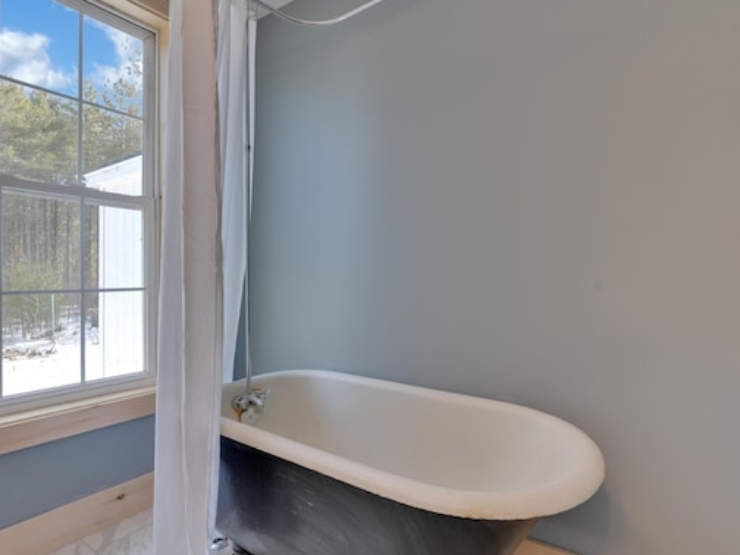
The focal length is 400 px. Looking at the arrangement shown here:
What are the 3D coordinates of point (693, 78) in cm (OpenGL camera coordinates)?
(93, 57, -116)

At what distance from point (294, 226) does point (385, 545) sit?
144cm

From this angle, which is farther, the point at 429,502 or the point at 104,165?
the point at 104,165

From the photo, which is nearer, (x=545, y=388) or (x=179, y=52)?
(x=179, y=52)

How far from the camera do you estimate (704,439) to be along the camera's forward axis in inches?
45.9

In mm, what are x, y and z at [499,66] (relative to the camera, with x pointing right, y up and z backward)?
(468, 763, -1445)

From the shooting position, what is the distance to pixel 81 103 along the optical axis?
1.65 m

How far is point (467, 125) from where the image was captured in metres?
1.51

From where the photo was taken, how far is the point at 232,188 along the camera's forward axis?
63.5 inches

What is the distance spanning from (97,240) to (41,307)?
1.16ft

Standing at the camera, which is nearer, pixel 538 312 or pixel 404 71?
pixel 538 312

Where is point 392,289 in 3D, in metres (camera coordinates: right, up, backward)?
(0.09, -0.05, -1.70)

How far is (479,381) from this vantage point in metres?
1.51

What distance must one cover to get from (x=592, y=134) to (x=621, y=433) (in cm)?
95

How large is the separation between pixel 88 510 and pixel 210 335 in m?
1.12

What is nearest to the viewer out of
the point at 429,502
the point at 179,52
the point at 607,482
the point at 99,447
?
the point at 429,502

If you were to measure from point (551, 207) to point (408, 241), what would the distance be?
0.55m

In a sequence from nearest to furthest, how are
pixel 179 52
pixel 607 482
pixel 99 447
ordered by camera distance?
pixel 179 52 → pixel 607 482 → pixel 99 447

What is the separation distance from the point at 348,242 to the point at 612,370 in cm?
111

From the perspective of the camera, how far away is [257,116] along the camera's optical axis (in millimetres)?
2136

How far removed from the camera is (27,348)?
1.52 m

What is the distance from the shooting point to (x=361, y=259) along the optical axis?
1777mm

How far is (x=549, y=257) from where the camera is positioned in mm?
1373
